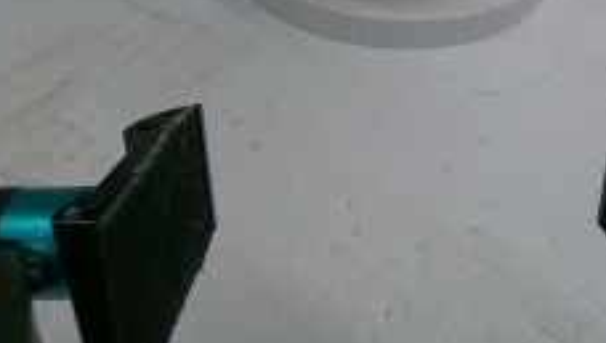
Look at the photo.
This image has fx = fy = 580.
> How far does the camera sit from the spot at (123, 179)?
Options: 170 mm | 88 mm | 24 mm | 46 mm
88 mm
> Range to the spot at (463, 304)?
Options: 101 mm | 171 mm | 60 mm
171 mm
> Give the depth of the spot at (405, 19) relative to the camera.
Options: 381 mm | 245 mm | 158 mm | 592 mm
245 mm
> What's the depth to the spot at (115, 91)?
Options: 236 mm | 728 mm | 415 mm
236 mm
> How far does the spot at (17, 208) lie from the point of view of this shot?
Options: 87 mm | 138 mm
87 mm
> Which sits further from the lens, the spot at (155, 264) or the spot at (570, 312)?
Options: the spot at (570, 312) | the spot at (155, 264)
the spot at (570, 312)
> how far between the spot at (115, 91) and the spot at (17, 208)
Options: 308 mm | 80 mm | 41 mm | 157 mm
157 mm
